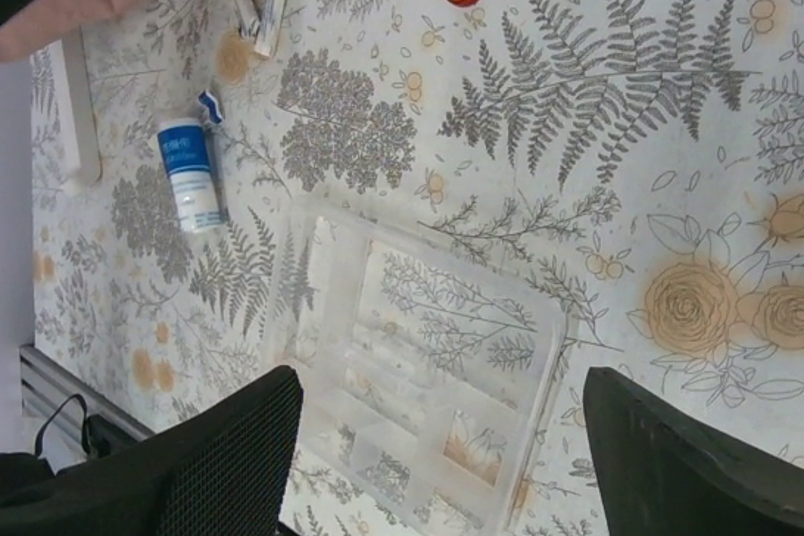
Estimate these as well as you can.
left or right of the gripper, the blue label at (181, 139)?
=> left
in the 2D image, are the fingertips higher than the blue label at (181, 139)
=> No.
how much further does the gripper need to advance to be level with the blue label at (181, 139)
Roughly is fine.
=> 12 in forward.
